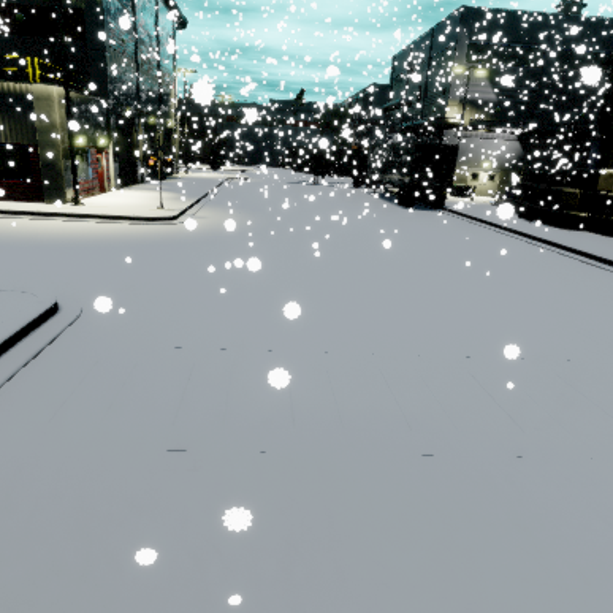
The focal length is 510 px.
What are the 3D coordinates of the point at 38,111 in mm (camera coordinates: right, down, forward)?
(-11544, -8297, 22292)

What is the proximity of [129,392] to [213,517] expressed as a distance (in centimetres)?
274

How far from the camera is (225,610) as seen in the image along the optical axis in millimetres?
3373

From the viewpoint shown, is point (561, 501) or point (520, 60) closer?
point (561, 501)

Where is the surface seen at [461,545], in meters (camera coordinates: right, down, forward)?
(1.31, 2.03, 4.16)

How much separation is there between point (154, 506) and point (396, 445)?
270 cm

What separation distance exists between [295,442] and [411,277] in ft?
30.6

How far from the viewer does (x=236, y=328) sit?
29.9ft

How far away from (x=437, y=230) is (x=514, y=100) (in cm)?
2989

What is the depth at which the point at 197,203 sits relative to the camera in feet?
94.0

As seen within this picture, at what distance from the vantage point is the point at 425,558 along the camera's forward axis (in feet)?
13.0

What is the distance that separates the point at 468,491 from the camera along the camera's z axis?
4893 millimetres

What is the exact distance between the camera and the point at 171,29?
50107 millimetres

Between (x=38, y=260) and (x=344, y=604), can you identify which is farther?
(x=38, y=260)

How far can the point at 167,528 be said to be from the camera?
4.10 m

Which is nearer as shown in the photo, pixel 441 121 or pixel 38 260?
pixel 38 260

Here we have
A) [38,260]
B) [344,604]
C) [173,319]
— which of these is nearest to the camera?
[344,604]

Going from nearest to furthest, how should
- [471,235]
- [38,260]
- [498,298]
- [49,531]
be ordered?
[49,531] → [498,298] → [38,260] → [471,235]

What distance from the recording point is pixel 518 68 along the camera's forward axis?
153 feet

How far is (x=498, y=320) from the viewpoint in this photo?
1066 centimetres

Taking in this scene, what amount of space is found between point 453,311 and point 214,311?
5.14 m

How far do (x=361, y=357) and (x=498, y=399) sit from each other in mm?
2174

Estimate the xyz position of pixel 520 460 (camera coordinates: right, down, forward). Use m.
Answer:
(2.35, 1.71, 5.51)
